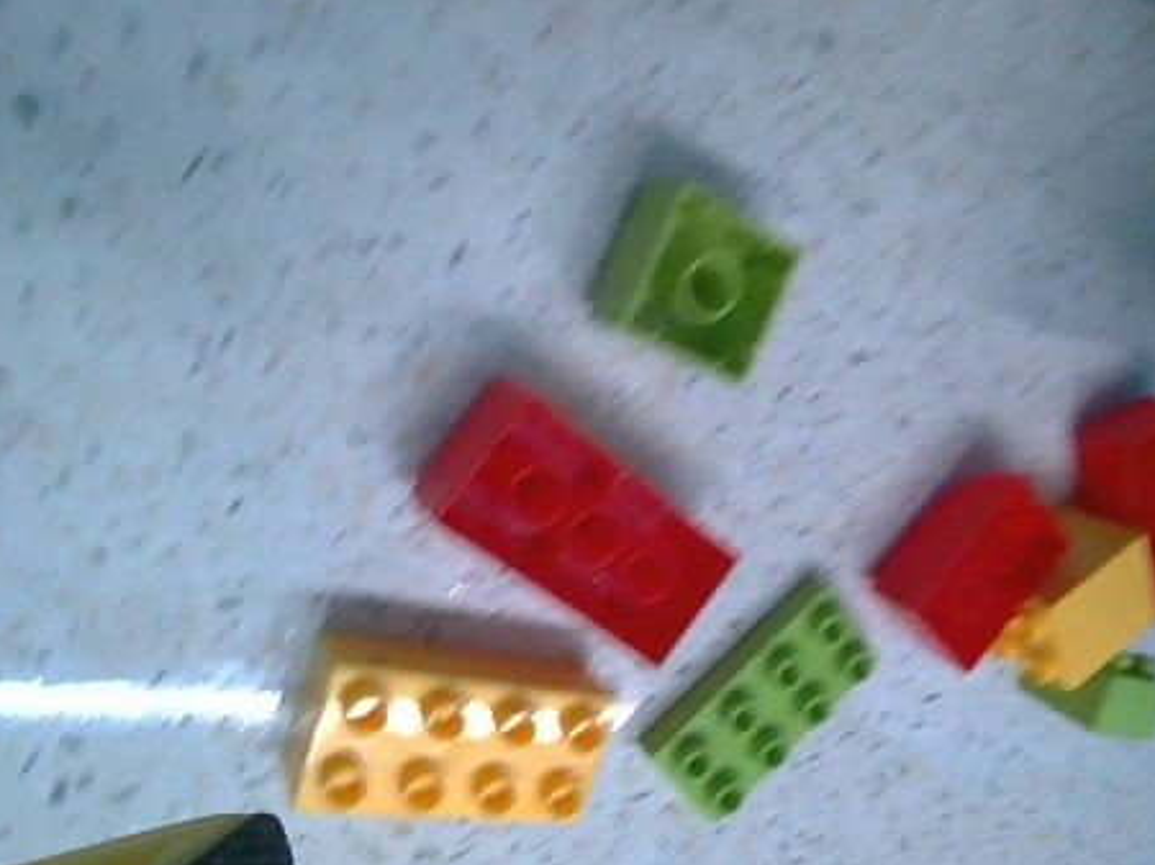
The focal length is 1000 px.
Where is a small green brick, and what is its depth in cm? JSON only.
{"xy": [1122, 699], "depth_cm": 29.6}
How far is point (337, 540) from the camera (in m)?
0.203
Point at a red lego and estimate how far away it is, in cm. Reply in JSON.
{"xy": [519, 481], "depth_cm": 19.4}
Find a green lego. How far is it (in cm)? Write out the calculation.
Location: (771, 691)
Endpoints: (676, 783), (850, 616)
Size in pixels = sqrt((850 - 676)^2 + (783 - 616)^2) = 241 px
Actual size: about 6.1 cm
Depth = focal length * actual size / size in pixels = 1000 * 6.1 / 241 = 25.3 cm
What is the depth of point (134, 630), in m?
0.189
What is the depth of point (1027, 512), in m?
0.266
